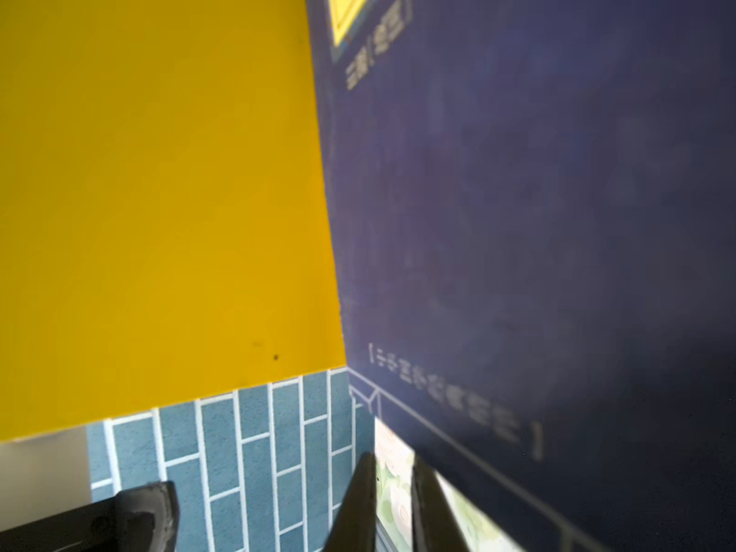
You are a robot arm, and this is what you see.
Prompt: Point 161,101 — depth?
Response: approximately 7.5 cm

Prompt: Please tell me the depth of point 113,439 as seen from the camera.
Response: approximately 34.4 cm

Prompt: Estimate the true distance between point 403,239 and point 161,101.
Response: approximately 6.2 cm

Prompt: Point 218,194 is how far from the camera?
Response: approximately 8.1 cm

